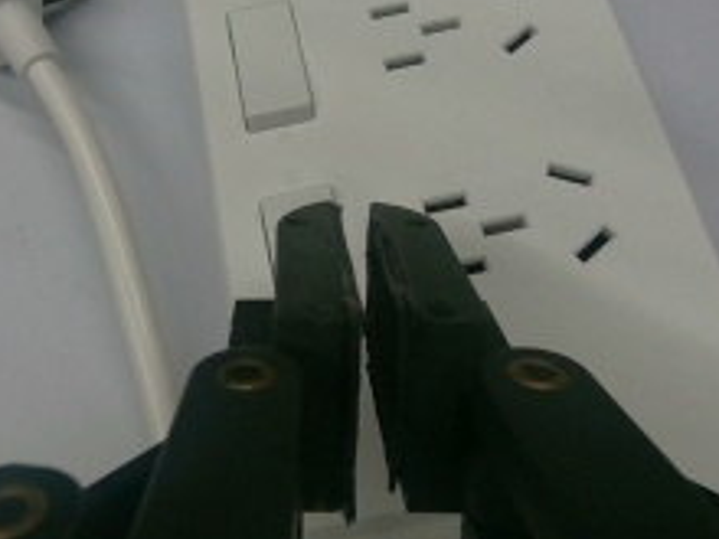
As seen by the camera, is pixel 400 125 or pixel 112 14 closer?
pixel 400 125

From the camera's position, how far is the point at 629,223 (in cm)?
12.9

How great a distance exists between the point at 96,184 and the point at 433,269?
0.280ft

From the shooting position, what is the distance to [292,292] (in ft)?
0.265

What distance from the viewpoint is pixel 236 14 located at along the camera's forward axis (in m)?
0.145

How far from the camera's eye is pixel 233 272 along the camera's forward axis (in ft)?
0.372

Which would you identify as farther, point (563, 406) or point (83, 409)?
point (83, 409)

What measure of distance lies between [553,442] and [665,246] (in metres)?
0.076

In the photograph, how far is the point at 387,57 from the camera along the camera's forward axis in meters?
0.140

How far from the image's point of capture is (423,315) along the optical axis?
7.5 cm

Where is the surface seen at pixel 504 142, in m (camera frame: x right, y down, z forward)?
(0.027, -0.024, 0.134)

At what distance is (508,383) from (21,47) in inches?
5.16

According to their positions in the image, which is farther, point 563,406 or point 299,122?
point 299,122

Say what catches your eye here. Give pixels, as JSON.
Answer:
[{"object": "rocker switch", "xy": [276, 207]}]

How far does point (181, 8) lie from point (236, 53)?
4.6cm

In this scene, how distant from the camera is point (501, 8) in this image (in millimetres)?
143

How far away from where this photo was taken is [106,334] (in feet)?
0.493

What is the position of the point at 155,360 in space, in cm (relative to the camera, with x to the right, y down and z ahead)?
(-3.9, 1.7, 13.3)
